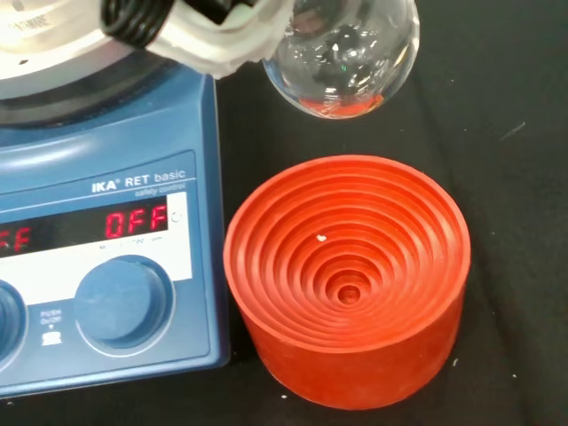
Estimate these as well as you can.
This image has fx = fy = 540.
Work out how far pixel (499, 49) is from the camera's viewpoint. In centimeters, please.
Estimated at 35.1 cm.
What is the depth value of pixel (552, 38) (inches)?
That's 13.7 in.
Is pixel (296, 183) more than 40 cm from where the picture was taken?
no
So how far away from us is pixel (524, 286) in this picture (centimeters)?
About 24.3 cm.
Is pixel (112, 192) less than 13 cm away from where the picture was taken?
no
